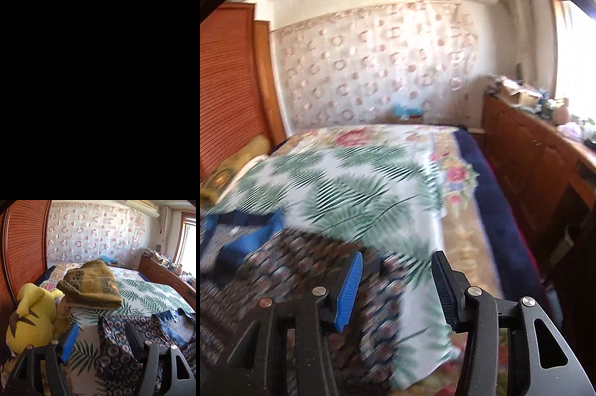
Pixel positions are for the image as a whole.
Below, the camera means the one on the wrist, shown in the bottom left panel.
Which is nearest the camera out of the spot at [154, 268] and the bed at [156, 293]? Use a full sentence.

Of the two, the spot at [154, 268] and the bed at [156, 293], the one nearest the camera is the bed at [156, 293].

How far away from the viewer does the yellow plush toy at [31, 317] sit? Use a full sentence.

In this image, the depth of the yellow plush toy at [31, 317] is roughly 302 millimetres.

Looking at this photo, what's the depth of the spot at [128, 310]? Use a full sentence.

The z-distance from the camera to the spot at [128, 310] is 273 millimetres.

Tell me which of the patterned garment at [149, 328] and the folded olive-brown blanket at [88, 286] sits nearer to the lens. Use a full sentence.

Of the patterned garment at [149, 328] and the folded olive-brown blanket at [88, 286], the camera is closer to the patterned garment.

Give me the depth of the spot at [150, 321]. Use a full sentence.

Relative to the camera, the spot at [150, 321] sits at a depth of 212 millimetres.

